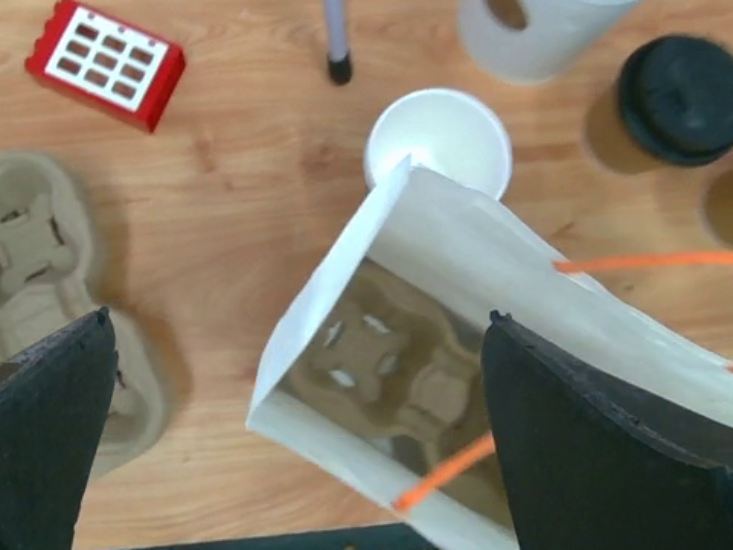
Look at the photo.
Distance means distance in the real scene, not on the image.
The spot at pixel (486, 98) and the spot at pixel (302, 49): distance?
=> Just about 15.1cm.
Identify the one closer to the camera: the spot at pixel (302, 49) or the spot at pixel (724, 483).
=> That would be the spot at pixel (724, 483).
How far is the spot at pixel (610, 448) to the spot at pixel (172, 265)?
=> approx 42.8cm
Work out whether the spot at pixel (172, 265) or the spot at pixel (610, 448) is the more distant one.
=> The spot at pixel (172, 265) is the farther one.
